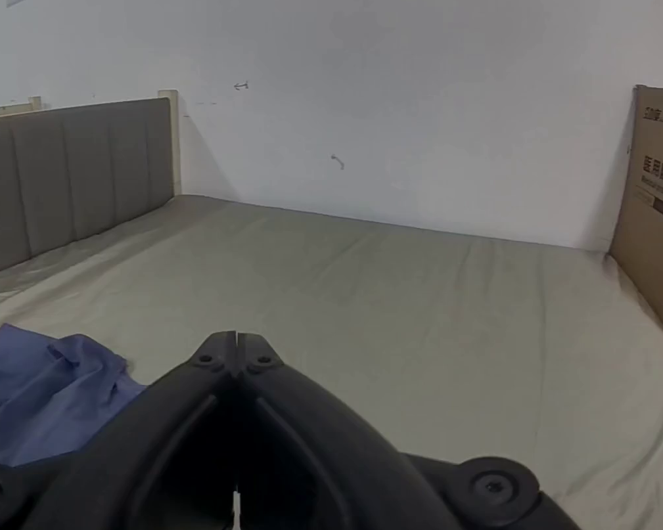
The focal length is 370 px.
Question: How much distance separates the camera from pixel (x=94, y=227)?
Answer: The estimated depth of pixel (x=94, y=227) from the camera is 35.0 in.

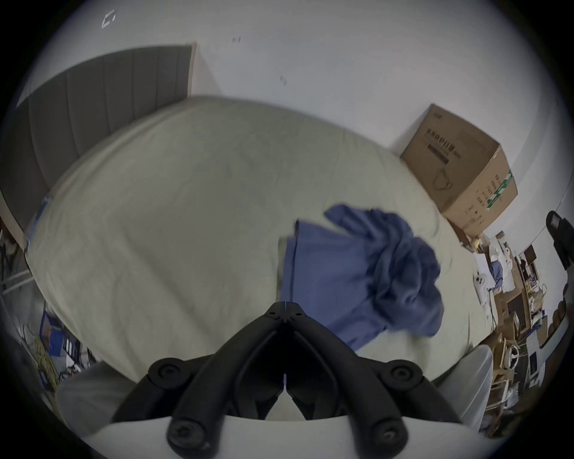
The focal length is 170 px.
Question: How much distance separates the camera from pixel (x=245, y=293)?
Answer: The estimated depth of pixel (x=245, y=293) from the camera is 7.6 in.

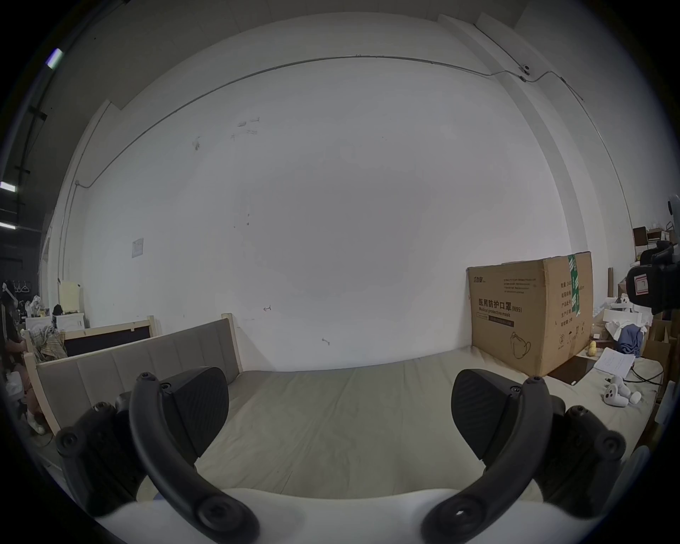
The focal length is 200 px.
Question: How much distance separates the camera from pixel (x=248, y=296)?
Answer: The estimated depth of pixel (x=248, y=296) from the camera is 45.7 in.

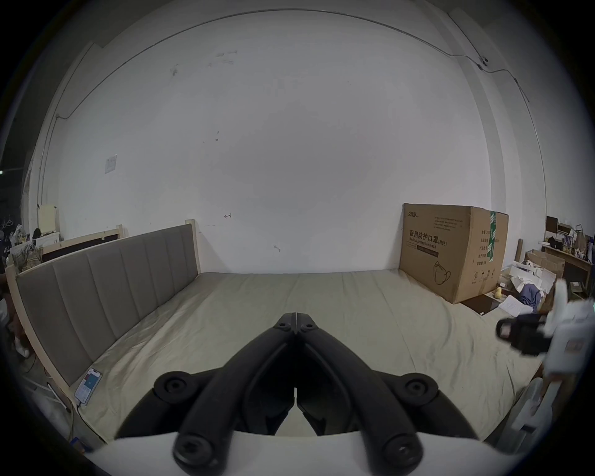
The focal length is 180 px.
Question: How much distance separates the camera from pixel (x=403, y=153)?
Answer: The estimated depth of pixel (x=403, y=153) from the camera is 42.1 in.

